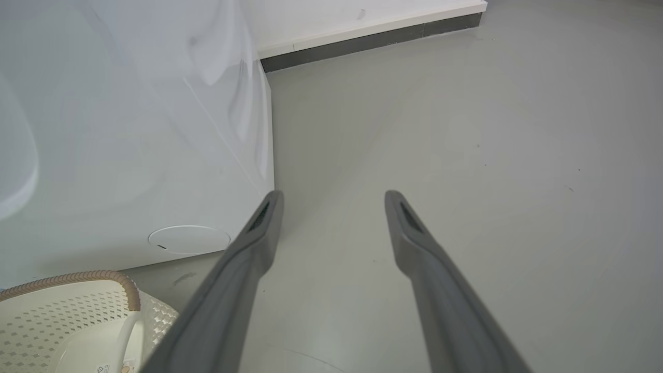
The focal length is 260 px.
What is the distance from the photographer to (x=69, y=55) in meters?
0.161

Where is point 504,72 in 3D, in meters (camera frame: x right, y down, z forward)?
(0.452, -0.289, 0.654)

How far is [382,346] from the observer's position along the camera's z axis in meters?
0.355

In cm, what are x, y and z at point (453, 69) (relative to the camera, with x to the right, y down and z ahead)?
(33.5, -31.0, 69.1)

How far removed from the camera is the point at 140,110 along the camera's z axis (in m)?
0.204

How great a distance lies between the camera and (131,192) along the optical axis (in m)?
0.282

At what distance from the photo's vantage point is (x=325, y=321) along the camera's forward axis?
386 mm

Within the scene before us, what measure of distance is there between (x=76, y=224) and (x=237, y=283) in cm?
37.9

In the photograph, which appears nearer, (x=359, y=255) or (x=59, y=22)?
(x=59, y=22)

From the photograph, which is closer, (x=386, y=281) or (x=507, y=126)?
(x=386, y=281)

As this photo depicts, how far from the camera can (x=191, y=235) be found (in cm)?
38.2

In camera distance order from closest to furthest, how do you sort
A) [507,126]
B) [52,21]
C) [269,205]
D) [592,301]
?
1. [269,205]
2. [52,21]
3. [592,301]
4. [507,126]

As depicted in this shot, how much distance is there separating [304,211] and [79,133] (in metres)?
0.351

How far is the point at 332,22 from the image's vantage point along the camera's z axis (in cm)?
73.2

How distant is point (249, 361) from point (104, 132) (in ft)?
1.146

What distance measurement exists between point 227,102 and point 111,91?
0.549 feet

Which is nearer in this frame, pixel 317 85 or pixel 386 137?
pixel 386 137

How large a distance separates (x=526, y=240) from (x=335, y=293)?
321mm

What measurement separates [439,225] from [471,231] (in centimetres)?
5.2

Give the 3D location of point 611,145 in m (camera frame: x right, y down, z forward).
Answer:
(0.561, -0.076, 0.484)

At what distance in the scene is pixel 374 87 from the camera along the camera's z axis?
2.284 feet

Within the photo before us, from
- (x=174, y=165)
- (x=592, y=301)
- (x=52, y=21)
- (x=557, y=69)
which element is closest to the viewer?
(x=52, y=21)

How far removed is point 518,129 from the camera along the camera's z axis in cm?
54.2
